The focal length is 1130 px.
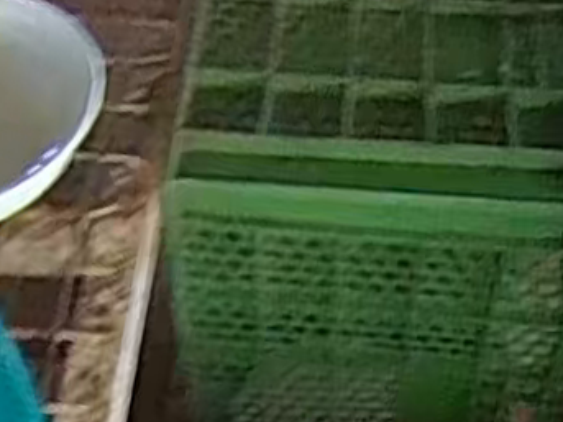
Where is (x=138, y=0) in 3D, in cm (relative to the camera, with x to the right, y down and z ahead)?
(-13.0, -19.4, 106.4)

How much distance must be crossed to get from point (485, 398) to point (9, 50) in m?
0.522

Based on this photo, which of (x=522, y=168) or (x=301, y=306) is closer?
(x=522, y=168)

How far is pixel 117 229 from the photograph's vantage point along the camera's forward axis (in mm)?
844

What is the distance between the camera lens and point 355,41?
93.9 centimetres

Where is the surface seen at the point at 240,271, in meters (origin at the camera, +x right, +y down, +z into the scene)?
(-0.032, 0.050, 0.936)

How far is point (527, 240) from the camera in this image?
2.811 ft

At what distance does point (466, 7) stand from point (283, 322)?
0.316 meters

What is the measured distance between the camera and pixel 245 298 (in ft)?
3.162

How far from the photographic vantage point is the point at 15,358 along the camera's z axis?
1.940ft

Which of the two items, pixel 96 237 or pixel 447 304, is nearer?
pixel 96 237

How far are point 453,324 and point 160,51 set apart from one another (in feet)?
1.105

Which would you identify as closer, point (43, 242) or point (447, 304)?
point (43, 242)

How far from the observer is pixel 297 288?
944 mm

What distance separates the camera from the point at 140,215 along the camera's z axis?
84.3cm

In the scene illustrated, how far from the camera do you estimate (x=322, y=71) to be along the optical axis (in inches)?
36.11

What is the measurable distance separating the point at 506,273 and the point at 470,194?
90mm

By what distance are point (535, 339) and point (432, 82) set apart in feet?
0.795

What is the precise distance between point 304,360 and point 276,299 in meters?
0.097

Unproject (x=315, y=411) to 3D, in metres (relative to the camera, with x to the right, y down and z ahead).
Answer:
(0.034, 0.193, 1.097)

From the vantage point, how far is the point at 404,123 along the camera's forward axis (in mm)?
891
